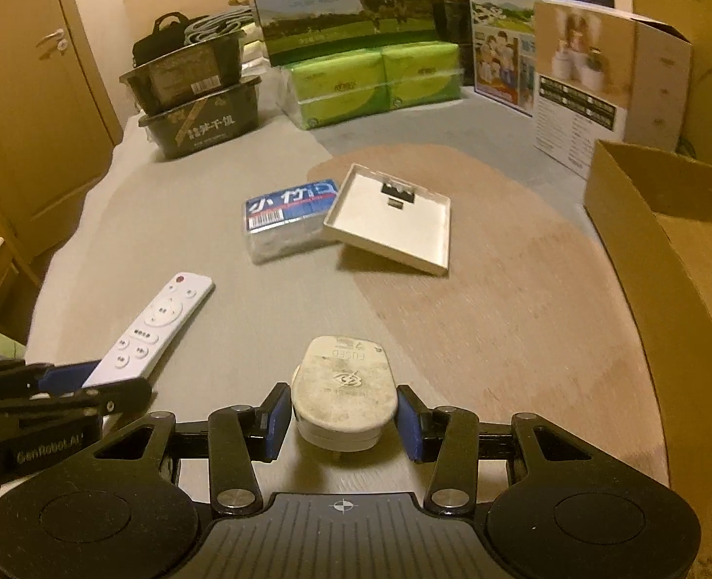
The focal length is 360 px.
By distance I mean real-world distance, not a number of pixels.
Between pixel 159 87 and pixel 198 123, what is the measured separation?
88mm

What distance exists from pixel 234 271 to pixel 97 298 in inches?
5.81

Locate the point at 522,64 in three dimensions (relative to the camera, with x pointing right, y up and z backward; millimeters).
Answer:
(237, 319, -408)

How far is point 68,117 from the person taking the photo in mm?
1144

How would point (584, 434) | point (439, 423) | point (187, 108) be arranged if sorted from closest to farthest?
point (439, 423) → point (584, 434) → point (187, 108)

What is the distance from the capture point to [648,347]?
6.51 inches

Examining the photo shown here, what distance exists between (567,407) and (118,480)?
192mm

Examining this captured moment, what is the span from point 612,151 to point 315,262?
0.863ft

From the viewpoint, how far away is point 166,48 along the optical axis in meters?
1.052

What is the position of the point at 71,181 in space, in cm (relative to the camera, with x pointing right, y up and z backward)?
(-137.8, 54.8, -132.8)

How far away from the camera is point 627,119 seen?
0.757 feet

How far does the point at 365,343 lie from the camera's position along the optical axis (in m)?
0.153

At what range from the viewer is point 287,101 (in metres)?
0.497

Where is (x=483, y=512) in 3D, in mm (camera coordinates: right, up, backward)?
(23, -40, -54)

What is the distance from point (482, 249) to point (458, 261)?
0.079 feet

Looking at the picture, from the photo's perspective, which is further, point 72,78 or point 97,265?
point 72,78

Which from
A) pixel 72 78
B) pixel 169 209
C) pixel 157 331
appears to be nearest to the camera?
pixel 157 331

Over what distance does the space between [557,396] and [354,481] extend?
0.114 m

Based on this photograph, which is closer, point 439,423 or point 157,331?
point 439,423

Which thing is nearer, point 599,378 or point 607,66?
point 599,378

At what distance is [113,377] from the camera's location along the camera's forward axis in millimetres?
186

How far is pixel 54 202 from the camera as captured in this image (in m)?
1.336

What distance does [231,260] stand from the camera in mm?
286
